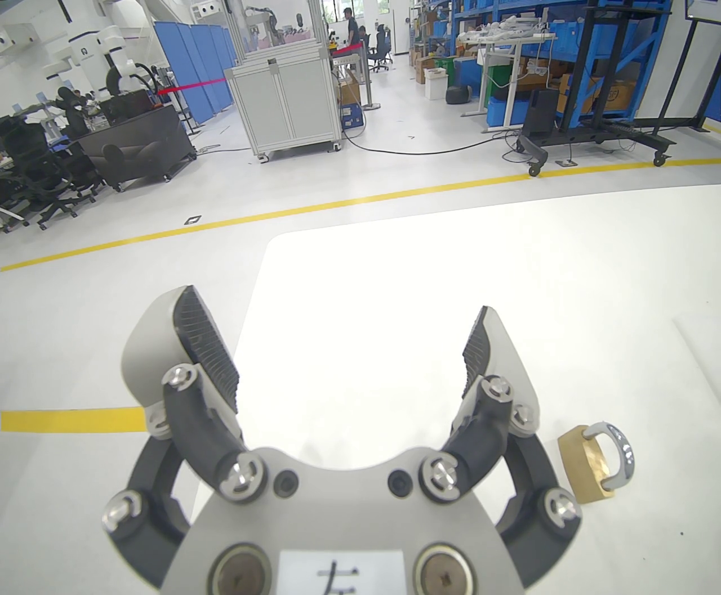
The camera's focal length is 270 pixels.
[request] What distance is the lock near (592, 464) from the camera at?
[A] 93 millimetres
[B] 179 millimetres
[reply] B
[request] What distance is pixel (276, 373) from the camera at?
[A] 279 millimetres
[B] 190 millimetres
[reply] A
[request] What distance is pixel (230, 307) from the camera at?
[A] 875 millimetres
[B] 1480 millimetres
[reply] B
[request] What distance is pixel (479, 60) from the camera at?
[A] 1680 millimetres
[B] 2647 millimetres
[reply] B
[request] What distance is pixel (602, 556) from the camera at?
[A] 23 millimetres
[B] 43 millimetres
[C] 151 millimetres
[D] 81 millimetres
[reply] C
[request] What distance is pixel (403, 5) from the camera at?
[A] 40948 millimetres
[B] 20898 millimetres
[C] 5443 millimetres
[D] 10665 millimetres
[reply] C
